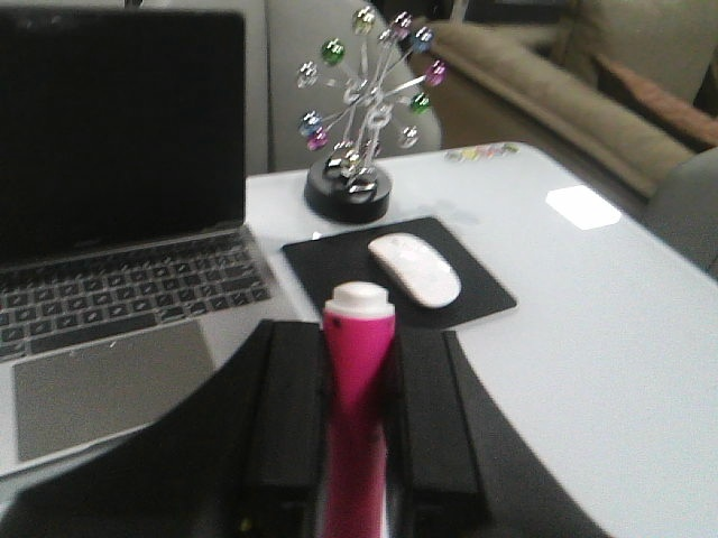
Measured from the camera, the closer of point x=206, y=40 and point x=37, y=386 is point x=37, y=386.
Looking through the camera, point x=513, y=201 is about 746 mm away.
Point x=404, y=350 has a depth from the camera of 105 mm.
